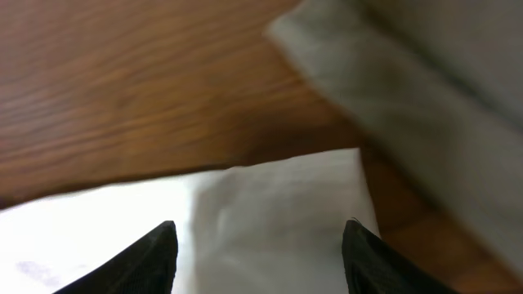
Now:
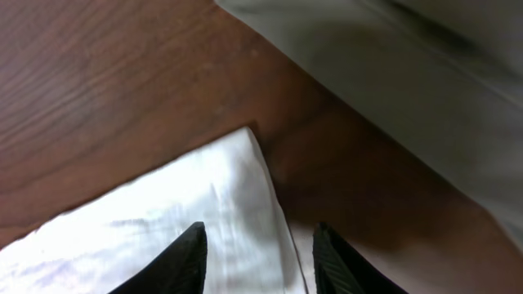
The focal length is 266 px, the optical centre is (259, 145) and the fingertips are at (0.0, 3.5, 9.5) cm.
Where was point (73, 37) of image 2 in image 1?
[115, 71]
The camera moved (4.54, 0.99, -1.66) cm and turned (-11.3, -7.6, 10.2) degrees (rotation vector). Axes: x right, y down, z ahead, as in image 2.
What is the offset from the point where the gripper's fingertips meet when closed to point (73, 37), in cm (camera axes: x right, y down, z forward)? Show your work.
In image 1: (115, 71)
Lens distortion: small
With the camera's turn undone = (115, 71) rotated by (11.3, 7.6, -10.2) degrees = (135, 42)
Parallax in x = 135 - 73 = 62 px
Pixels from centre = 135 - 259 = -124 px
Depth = (focal length × move right - pixels from centre × move ahead) / parallax = (266 × 4.54 - (-124) × (-1.66)) / 62 = (1207.64 - 205.84) / 62 = 1001.8 / 62 = 16.2 cm
Right of the camera ≈ -11.5 cm
Down from the camera ≈ -6.7 cm
From the fingertips = (right, down, depth) - fingertips = (-11.5, -6.7, 16.2) - (0.0, 3.5, 9.5) = (-11.5, -10.2, 6.7) cm
Between the fingers? no
